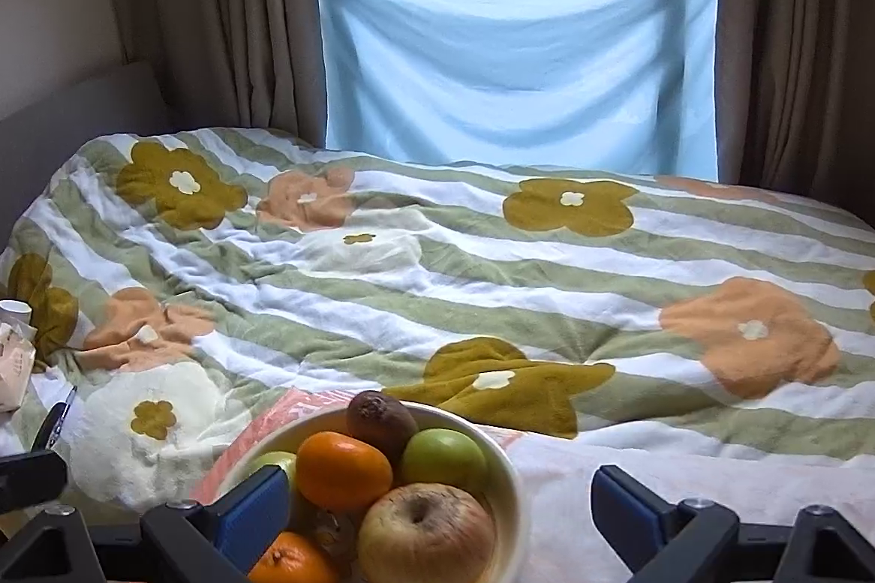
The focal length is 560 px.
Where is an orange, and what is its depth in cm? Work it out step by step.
Position in the image: (339, 470)
Edges: (296, 459), (389, 489)
Size in pixels = √((389 − 296)² + (489 − 459)²) = 98 px
Actual size ≈ 5.8 cm
Depth = focal length × actual size / size in pixels = 560 × 5.8 / 98 = 33.1 cm
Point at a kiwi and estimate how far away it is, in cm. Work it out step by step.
Position in the image: (377, 419)
Edges: (349, 402), (408, 439)
Size in pixels = √((408 − 349)² + (439 − 402)²) = 70 px
Actual size ≈ 4.5 cm
Depth = focal length × actual size / size in pixels = 560 × 4.5 / 70 = 36.0 cm
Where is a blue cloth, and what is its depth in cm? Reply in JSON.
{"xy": [569, 54], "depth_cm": 135.8}
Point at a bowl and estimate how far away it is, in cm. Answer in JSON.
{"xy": [502, 497], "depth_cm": 34.2}
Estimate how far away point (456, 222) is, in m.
1.084
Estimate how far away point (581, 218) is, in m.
1.052
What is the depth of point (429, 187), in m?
1.190
